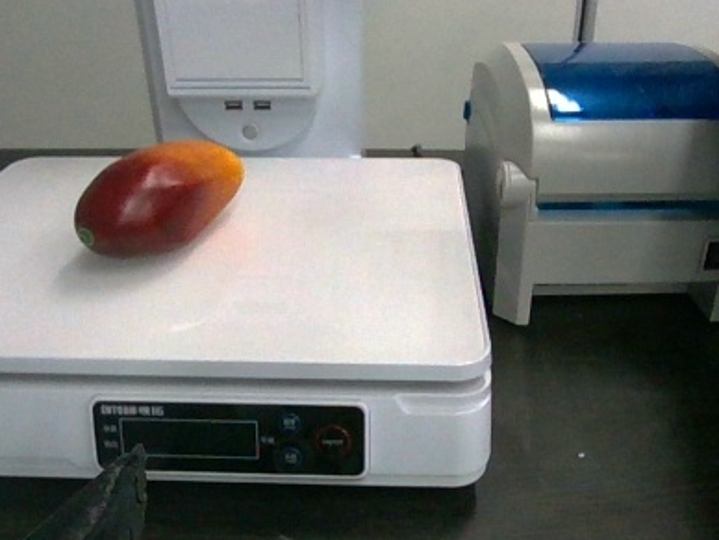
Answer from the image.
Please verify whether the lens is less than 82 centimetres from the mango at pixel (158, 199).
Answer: yes
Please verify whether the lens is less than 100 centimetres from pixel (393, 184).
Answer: yes
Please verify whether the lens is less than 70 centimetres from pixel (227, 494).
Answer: yes
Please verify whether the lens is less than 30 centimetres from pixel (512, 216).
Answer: no
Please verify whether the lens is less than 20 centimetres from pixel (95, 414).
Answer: no
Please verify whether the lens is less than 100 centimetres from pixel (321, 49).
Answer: yes
